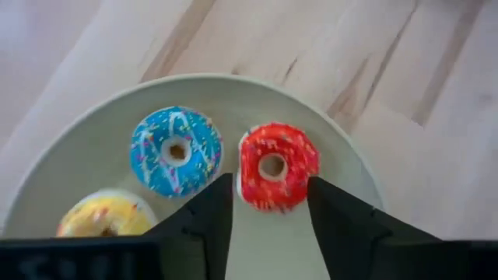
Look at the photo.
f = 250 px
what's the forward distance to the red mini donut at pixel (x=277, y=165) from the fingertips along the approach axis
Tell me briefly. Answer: Around 3.7 centimetres forward.
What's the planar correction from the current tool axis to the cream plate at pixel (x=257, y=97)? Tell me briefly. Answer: 0.7 centimetres to the left and 2.9 centimetres up.
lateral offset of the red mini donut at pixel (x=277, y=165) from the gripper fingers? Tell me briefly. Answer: That's 0.5 centimetres to the right.
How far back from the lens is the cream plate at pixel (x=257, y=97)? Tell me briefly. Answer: 15.0 centimetres or so.
